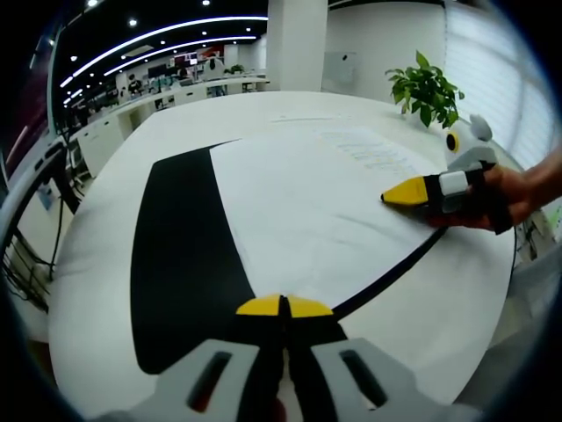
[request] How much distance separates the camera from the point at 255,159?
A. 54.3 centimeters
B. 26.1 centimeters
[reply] B.
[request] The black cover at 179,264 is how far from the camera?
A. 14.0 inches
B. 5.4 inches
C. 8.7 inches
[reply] B.
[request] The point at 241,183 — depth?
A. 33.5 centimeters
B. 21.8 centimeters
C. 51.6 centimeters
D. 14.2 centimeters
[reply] B.
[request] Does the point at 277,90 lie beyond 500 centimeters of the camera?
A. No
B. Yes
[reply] A.
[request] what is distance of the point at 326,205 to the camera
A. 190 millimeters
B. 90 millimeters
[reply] A.
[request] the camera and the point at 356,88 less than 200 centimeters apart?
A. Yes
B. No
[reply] B.
